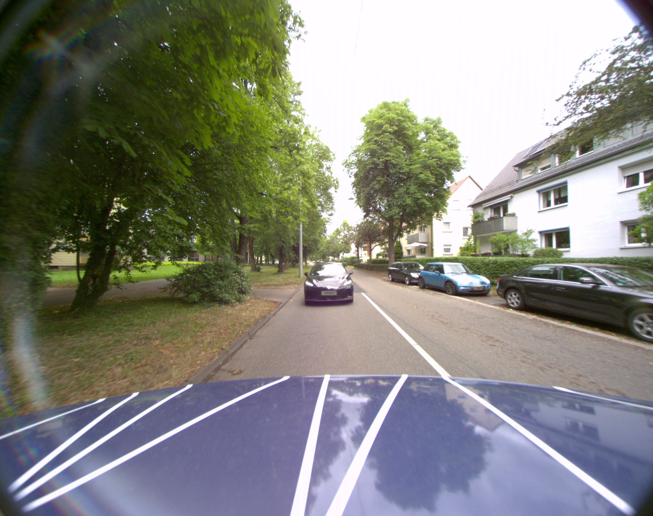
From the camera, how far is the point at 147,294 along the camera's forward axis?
10602mm

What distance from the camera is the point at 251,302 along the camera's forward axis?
331 inches

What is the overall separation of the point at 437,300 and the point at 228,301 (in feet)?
26.0

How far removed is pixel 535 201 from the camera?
52.7 ft

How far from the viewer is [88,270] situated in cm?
605

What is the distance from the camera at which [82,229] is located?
18.0ft

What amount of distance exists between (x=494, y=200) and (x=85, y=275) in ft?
82.5

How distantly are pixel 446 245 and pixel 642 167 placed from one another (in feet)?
59.9

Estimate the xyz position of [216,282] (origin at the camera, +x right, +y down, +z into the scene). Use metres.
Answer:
(-3.82, 0.75, 7.86)

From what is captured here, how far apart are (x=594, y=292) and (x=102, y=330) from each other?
1056 centimetres

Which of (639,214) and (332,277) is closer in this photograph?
(332,277)

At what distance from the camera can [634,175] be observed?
11598 mm

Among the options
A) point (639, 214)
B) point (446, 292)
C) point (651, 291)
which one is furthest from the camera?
point (639, 214)

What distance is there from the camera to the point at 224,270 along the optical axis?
8.15 m

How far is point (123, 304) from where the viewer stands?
8068 mm

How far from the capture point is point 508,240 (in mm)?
15857

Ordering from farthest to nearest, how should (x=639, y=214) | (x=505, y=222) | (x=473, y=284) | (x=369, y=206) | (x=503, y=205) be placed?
(x=369, y=206)
(x=503, y=205)
(x=505, y=222)
(x=639, y=214)
(x=473, y=284)

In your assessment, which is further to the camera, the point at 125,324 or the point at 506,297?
the point at 506,297

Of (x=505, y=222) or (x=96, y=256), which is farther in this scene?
(x=505, y=222)

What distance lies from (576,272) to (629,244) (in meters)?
11.9

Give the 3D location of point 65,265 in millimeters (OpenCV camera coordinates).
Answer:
(-28695, 574, 25099)

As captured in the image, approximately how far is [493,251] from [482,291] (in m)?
13.6

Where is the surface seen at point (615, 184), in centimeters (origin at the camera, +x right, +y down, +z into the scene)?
(1509, -396, 1202)
